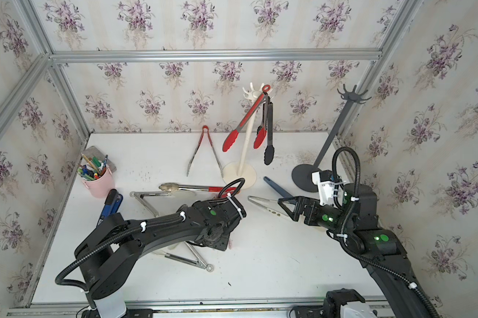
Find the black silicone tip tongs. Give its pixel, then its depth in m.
(269, 152), 0.877 m
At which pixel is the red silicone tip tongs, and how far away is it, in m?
(232, 136), 0.839 m
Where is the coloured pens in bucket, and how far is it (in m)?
(92, 168), 0.976 m
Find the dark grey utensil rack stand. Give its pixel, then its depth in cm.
(302, 173), 110.0 cm
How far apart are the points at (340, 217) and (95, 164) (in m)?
0.81
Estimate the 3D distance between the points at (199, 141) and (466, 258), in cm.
93.3
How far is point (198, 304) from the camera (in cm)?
79.8
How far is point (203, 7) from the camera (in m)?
0.88
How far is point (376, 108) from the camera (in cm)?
104.6
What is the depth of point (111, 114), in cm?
119.4
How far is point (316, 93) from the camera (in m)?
1.14
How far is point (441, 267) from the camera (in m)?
0.77
